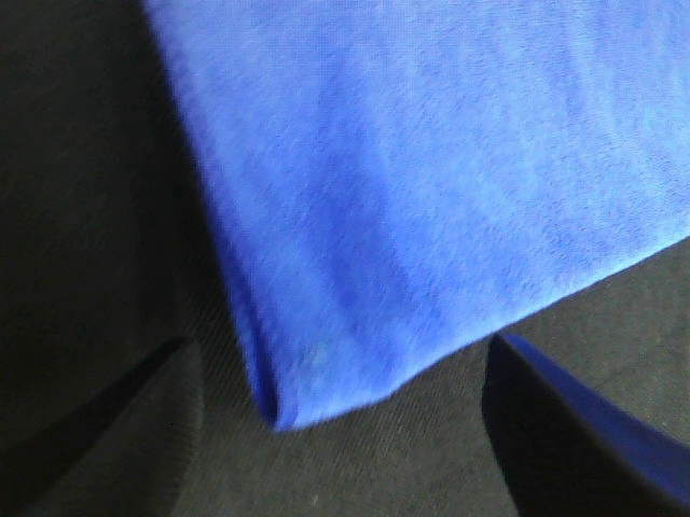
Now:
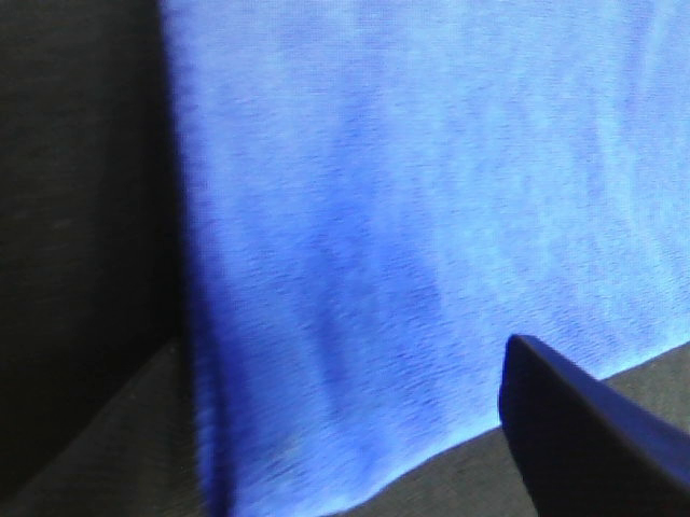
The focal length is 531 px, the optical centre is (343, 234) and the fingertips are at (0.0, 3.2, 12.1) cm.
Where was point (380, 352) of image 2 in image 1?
[386, 273]
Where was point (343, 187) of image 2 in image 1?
[333, 140]
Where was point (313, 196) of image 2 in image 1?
[307, 150]
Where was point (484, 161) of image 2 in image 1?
[462, 97]
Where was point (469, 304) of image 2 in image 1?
[462, 226]
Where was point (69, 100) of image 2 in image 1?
[82, 99]
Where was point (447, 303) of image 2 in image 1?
[442, 227]
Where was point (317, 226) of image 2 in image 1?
[315, 175]
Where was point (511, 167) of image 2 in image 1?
[488, 99]
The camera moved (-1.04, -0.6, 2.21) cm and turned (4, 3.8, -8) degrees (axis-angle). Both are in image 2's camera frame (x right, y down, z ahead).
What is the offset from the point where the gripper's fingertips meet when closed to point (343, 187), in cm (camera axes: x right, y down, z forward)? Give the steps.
Match in image 1: (333, 140)
Lens distortion: small
Without the rotation = (333, 140) rotated by (-4, -3.8, 8) degrees = (309, 175)
Shift in x = 309 − 343 = -34 px
Pixels from centre = 309 − 343 = -34 px
Depth = (focal length × move right − pixels from centre × move ahead) / shift = (531 × (-1.04) − (-34) × 2.21) / (-34) = (-552.24 − (-75.14)) / (-34) = -477.1 / (-34) = 14.0 cm
Right of the camera = (x − centre x) × depth / focal length = (343 − 343) × 14.0 / 531 = 0.0 cm
Down from the camera = (y − centre y) × depth / focal length = (187 − 234) × 14.0 / 531 = -1.2 cm
Offset = (right, down, depth) − fingertips = (0.0, -1.2, 14.0) − (0.0, 3.2, 12.1) = (0.0, -4.4, 1.9) cm
Would closing now pinch that exact spot? no
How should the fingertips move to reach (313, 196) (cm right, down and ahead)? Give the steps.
Match in image 1: (307, 150)
Lens distortion: small
Without the rotation = (307, 150) rotated by (-4, -3.8, 8) degrees = (281, 181)
Shift in x = 281 − 313 = -32 px
Pixels from centre = 281 − 343 = -62 px
Depth = (focal length × move right − pixels from centre × move ahead) / shift = (531 × (-1.04) − (-62) × 2.21) / (-32) = (-552.24 − (-137.02)) / (-32) = -415.22 / (-32) = 13.0 cm
Right of the camera = (x − centre x) × depth / focal length = (313 − 343) × 13.0 / 531 = -0.7 cm
Down from the camera = (y − centre y) × depth / focal length = (196 − 234) × 13.0 / 531 = -0.9 cm
Offset = (right, down, depth) − fingertips = (-0.7, -0.9, 13.0) − (0.0, 3.2, 12.1) = (-0.7, -4.1, 0.9) cm
Would closing now pinch that exact spot? no
